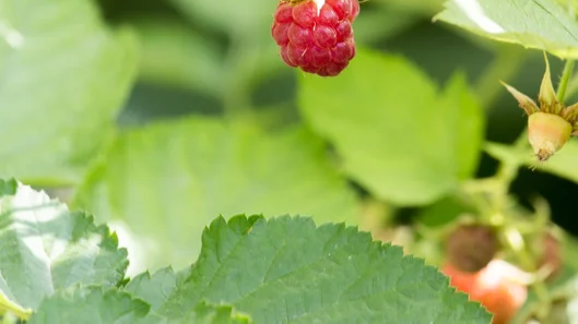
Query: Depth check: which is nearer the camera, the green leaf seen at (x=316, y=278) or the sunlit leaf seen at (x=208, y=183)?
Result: The green leaf
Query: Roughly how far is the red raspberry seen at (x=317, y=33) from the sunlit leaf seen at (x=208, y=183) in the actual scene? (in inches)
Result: Around 3.6 in
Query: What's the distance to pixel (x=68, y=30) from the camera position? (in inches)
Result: Around 16.6 in
